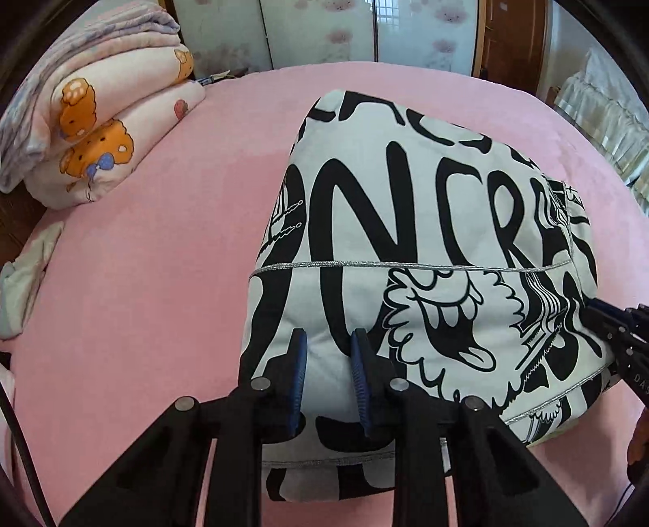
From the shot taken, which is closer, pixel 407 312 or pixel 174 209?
pixel 407 312

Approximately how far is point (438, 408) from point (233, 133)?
1.872 feet

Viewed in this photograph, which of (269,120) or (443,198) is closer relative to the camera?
(443,198)

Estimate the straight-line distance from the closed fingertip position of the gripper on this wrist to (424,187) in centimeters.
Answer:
10.7

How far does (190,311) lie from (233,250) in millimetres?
84

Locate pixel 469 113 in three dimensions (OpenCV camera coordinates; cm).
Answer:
(35.7, -39.3, 43.6)

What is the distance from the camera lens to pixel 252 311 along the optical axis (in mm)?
118

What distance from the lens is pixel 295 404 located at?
0.073 meters

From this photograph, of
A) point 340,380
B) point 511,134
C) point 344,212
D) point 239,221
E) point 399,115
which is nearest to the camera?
point 340,380

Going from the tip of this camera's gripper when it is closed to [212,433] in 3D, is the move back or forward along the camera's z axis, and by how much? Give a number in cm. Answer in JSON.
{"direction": "back", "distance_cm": 6.9}

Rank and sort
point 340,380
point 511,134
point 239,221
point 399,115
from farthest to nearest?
point 511,134
point 239,221
point 399,115
point 340,380

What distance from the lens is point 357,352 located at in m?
0.097

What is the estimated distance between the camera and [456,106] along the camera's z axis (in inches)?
18.18

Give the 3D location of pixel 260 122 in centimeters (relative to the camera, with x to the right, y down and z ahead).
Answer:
(-13.9, -33.8, 46.6)

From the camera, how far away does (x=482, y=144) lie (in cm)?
15.2

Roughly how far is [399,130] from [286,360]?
6.26 inches

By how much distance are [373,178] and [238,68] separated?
72.26 inches

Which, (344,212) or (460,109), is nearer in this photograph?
(344,212)

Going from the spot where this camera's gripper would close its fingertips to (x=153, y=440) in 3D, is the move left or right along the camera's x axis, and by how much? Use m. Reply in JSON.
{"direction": "left", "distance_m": 0.048}

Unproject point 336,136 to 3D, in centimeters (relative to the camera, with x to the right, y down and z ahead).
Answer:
(0.8, -9.3, 14.9)

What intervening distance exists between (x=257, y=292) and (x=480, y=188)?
0.518 feet

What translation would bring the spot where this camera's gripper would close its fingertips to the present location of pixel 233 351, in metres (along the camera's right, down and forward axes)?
(-0.080, 0.033, 0.076)

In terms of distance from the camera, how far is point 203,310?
232 mm

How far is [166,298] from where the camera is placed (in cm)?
24.3

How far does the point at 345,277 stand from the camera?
0.383 ft

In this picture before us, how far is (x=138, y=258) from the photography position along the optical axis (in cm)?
28.2

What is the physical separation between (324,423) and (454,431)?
6.1 centimetres
